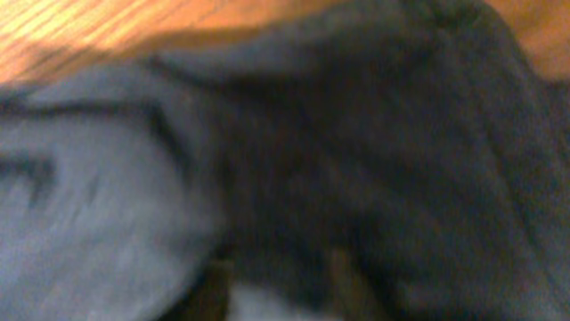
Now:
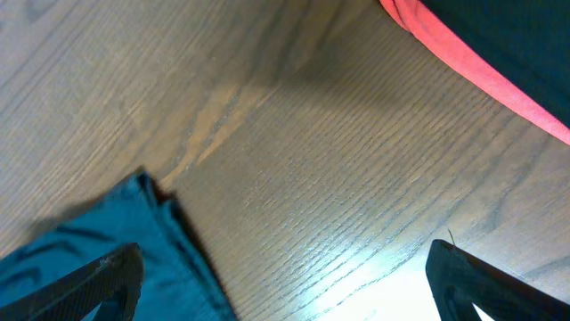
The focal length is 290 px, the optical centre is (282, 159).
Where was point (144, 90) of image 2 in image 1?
out of view
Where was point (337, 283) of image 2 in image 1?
out of view
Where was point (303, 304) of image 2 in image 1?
out of view
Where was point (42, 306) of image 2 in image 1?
on the gripper
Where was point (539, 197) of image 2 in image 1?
out of view
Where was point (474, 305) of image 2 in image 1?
on the gripper
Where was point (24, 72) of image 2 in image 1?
out of view
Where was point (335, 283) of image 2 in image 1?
out of view
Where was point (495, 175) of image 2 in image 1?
out of view
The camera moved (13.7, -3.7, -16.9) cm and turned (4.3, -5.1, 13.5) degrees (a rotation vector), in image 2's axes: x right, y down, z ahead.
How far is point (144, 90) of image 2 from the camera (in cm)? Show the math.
Same point in image 1: out of view, so can't triangulate
Depth: about 27.2 cm
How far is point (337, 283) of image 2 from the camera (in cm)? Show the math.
Same point in image 1: out of view, so can't triangulate
Depth: about 22.9 cm
